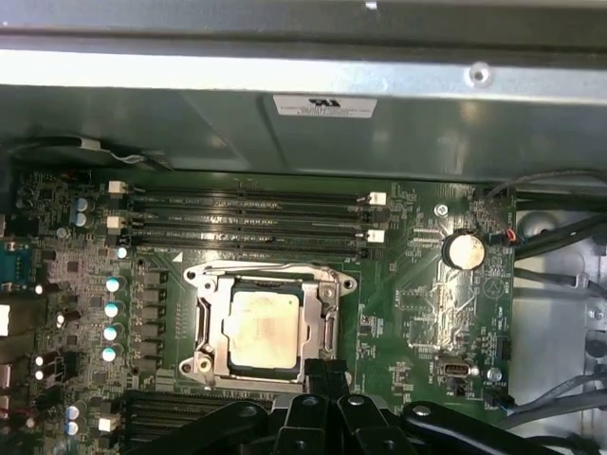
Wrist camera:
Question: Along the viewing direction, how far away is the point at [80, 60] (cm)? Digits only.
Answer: 7.8

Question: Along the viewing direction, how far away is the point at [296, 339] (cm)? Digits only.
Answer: 21.5

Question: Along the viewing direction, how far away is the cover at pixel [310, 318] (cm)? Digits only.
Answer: 21.5

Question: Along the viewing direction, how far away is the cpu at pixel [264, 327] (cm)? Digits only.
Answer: 21.6

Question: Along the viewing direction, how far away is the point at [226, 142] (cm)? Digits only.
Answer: 16.8

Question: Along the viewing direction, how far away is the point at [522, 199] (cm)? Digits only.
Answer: 23.3

